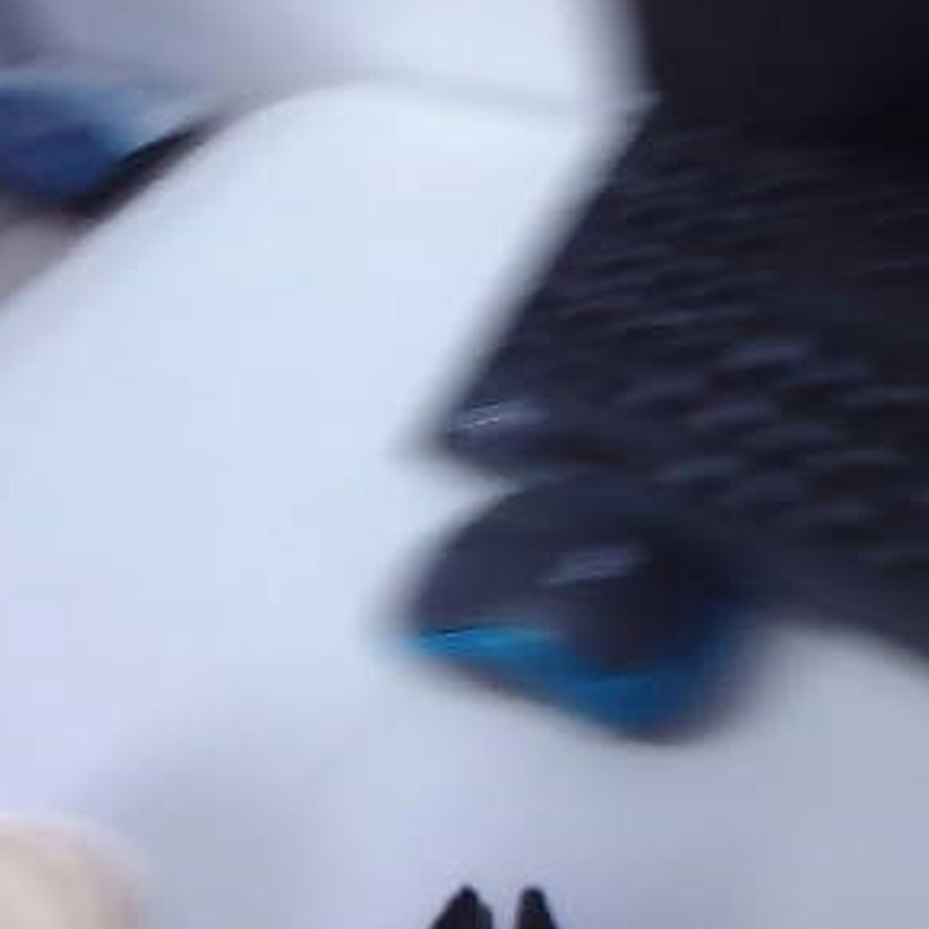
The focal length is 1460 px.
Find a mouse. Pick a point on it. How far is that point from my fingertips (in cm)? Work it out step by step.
Where the fingertips would meet: at (508, 911), depth ≈ 9.6 cm
Mouse: at (573, 596), depth ≈ 36.5 cm
Forward = object depth − fingertip depth = 36.5 − 9.6 = 26.9 cm
Right of the fingertips ≈ -0.9 cm
Down from the fingertips ≈ 2.6 cm
Distance = √(forward² + right² + down²) = √(26.9² + (-0.9)² + 2.6²) = 27.0 cm
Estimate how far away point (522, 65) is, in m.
0.586
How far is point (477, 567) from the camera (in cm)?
37.8
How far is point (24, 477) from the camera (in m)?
0.481
